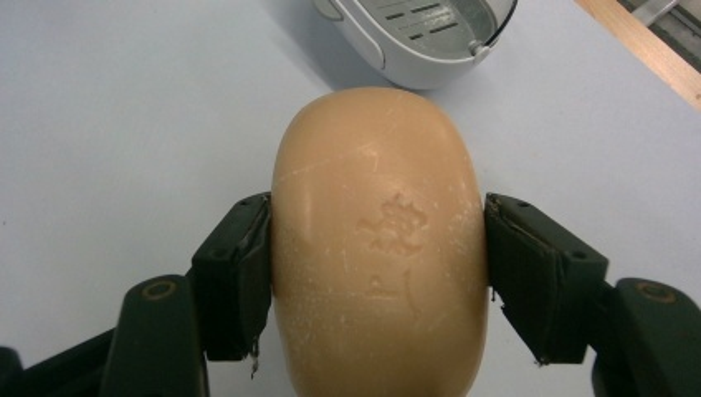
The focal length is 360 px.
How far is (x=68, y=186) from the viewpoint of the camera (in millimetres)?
183

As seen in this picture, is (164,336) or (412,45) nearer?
(164,336)

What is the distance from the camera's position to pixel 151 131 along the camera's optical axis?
0.196 m

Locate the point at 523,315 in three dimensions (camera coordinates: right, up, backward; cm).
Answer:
(3.8, -2.5, -7.8)

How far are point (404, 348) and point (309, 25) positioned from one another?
0.693 ft

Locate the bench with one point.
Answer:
[124,124]

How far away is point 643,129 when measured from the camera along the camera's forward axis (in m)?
0.234

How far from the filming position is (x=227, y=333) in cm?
7.0

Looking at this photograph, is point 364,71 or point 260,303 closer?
point 260,303

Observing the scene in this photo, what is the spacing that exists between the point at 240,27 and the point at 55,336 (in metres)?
0.191

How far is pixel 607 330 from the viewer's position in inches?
2.56

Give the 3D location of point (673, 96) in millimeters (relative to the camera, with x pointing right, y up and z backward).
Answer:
(222, 69, -245)

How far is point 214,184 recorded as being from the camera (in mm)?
191

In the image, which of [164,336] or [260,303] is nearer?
[164,336]

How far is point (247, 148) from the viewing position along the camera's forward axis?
199 millimetres

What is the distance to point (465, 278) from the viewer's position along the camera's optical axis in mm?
83

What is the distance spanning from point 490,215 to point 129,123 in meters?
0.194

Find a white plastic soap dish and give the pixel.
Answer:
(414, 37)

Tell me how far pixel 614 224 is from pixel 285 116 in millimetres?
204
